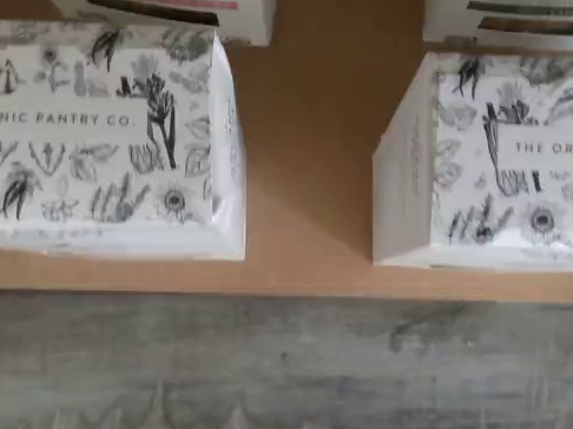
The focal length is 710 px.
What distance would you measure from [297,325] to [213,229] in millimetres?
243

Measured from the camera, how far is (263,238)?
0.41 m

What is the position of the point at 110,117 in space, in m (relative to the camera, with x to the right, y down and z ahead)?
(-0.055, -0.030, 0.226)

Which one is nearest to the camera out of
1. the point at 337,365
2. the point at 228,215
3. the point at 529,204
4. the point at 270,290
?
the point at 529,204

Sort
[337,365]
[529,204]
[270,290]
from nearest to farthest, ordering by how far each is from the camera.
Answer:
1. [529,204]
2. [270,290]
3. [337,365]

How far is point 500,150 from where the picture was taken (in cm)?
22.5

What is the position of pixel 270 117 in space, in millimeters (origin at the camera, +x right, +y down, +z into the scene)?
(-9, -57, 415)

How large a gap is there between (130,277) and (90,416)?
0.11 m

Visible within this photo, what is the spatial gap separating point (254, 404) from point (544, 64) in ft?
1.01

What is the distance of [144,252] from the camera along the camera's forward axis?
0.34 metres

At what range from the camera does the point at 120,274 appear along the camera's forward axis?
40.5 centimetres

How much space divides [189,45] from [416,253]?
4.47 inches

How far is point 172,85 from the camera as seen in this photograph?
225 millimetres

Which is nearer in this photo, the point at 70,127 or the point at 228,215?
the point at 70,127

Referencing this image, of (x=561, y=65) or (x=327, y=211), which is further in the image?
(x=327, y=211)

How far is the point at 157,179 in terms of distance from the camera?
225 mm

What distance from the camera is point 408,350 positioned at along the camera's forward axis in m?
0.47

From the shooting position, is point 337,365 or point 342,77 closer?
point 342,77

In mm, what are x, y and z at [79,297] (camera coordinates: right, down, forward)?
(-134, 54, 472)

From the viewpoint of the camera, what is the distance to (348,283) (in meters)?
0.41

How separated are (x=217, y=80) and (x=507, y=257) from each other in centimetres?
13.1

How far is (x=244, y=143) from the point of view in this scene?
413 millimetres

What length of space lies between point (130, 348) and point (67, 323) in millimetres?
43
